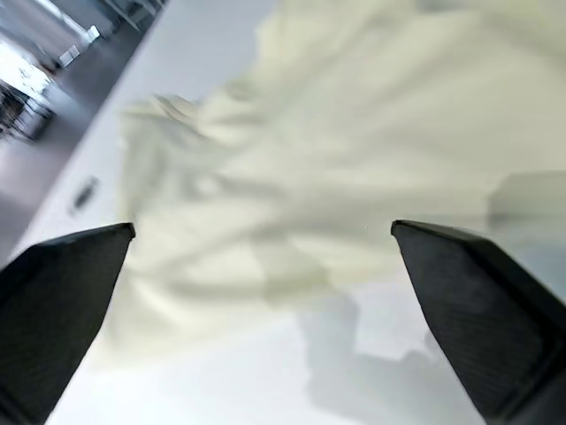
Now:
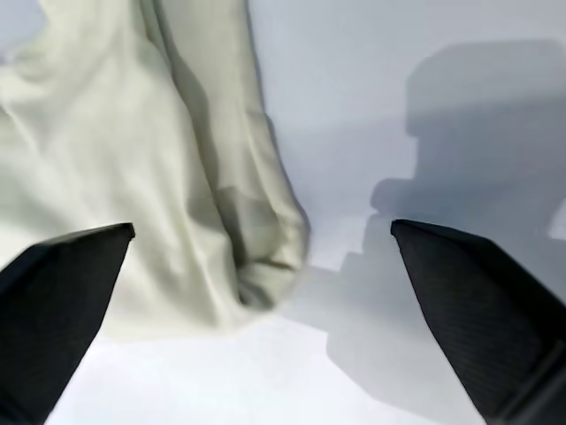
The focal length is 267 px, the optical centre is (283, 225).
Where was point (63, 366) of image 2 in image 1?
on the gripper
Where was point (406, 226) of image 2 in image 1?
on the gripper
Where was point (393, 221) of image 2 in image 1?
on the gripper
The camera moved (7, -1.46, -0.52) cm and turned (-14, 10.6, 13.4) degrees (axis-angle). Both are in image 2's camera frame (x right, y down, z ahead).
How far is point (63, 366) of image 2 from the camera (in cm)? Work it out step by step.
Same point in image 1: it moves with the camera, so can't triangulate
Depth ≈ 6.6 cm
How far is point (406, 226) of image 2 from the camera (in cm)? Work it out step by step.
Same point in image 1: it moves with the camera, so can't triangulate
Depth ≈ 9.1 cm
